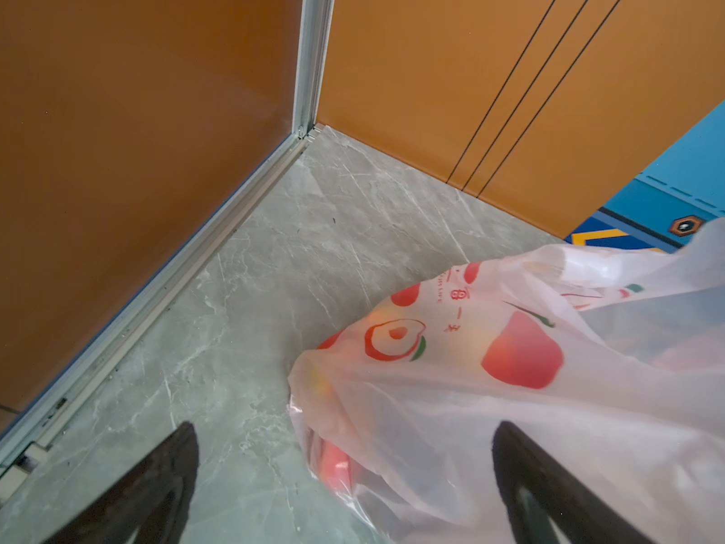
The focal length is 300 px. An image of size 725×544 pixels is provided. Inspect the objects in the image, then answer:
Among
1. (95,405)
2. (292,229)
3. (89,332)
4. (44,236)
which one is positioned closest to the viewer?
(44,236)

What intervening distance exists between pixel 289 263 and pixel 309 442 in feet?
0.732

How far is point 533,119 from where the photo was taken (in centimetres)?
54.5

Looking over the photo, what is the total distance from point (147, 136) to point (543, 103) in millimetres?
588

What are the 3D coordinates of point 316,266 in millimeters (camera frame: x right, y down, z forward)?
(-70, -8, 453)

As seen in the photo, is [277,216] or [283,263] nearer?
[283,263]

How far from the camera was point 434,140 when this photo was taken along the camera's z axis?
623mm

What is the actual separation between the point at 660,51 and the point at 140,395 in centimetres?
77.5

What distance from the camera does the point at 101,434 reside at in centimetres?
28.4

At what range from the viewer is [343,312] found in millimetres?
425

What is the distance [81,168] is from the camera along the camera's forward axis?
0.258m

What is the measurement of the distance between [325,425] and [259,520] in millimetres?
109

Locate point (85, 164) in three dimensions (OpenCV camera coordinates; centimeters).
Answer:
(-25.2, -9.1, 26.1)

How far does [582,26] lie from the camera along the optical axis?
17.53 inches

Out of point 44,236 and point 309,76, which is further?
point 309,76

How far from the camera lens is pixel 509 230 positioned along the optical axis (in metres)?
0.621

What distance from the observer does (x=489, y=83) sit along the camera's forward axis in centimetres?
52.7

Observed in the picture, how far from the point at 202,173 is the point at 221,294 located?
0.170 metres

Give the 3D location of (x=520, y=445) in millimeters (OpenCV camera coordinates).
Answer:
(41, 43, 83)

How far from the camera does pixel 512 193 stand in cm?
65.1

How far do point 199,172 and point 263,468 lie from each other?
360 millimetres

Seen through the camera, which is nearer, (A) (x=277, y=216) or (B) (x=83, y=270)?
(B) (x=83, y=270)

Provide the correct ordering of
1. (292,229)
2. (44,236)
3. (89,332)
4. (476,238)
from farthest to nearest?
(476,238)
(292,229)
(89,332)
(44,236)
